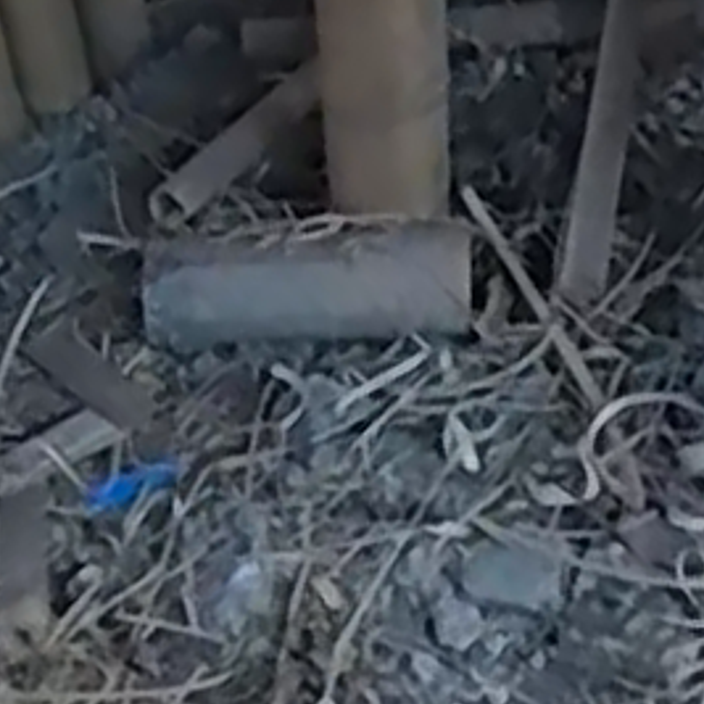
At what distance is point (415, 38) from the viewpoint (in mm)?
1209

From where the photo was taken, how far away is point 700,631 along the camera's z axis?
1.058 metres

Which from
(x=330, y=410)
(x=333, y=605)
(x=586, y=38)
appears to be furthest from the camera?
(x=586, y=38)

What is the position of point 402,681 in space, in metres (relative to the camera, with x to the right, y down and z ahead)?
(0.032, 0.213, 1.061)

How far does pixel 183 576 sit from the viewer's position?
3.660 ft

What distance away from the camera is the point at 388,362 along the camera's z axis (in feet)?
4.158

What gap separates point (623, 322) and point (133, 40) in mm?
633

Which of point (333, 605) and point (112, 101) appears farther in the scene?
point (112, 101)

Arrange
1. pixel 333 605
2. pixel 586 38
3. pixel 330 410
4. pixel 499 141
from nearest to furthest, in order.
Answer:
pixel 333 605 < pixel 330 410 < pixel 499 141 < pixel 586 38

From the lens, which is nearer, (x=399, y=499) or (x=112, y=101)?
(x=399, y=499)

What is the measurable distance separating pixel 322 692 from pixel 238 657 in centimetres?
5.9

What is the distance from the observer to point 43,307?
133.1 centimetres

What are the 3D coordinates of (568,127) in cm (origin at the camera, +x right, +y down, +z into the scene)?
(19.6, -20.4, 146.8)

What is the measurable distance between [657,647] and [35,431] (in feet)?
1.597

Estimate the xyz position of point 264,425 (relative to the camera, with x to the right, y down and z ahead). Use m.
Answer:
(-0.065, 0.055, 1.212)

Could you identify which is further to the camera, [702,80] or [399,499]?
[702,80]

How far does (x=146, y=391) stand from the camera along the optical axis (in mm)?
1267

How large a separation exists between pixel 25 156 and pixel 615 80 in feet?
1.784

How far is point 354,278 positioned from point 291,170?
0.158 meters

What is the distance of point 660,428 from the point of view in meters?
1.180

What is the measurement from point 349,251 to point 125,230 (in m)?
0.189

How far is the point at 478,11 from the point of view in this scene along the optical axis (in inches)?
60.97

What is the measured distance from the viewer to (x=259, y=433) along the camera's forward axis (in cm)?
120.5
